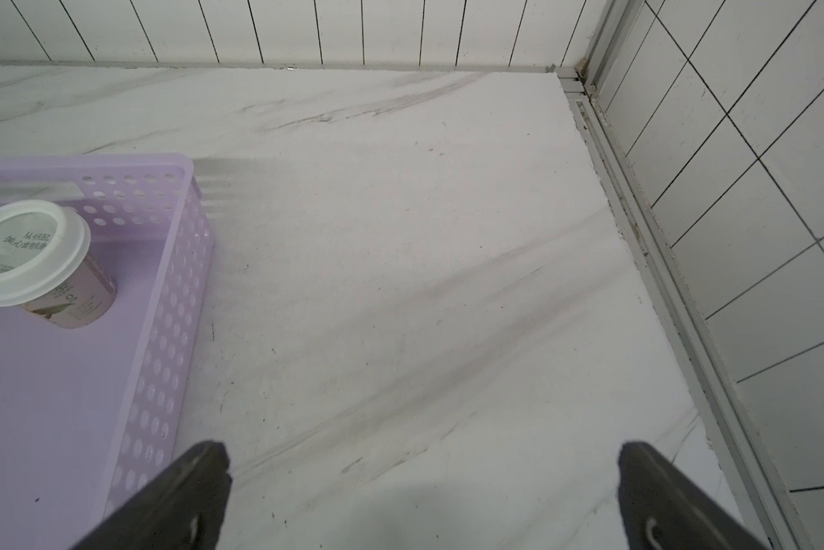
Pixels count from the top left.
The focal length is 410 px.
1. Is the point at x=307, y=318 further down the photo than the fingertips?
No
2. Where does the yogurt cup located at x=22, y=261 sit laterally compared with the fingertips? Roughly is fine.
Left: 11 inches
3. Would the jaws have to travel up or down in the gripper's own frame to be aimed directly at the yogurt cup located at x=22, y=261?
Down
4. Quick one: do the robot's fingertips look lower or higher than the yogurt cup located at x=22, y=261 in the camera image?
Lower
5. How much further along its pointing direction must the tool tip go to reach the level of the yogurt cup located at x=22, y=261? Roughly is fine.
About 7 inches
